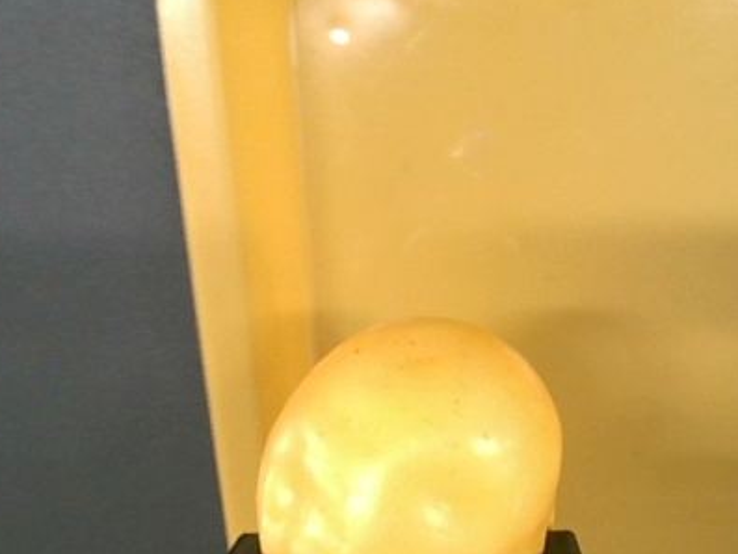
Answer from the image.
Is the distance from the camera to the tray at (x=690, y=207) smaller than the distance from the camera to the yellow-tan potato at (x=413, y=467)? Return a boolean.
false
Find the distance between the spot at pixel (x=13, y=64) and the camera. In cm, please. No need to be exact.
23 centimetres
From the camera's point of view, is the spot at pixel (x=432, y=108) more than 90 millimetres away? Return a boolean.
true
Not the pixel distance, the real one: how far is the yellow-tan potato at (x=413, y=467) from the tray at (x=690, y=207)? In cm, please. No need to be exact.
12 centimetres
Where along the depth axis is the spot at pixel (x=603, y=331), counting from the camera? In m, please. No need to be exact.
0.21 metres
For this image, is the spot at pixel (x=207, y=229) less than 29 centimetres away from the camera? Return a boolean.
true
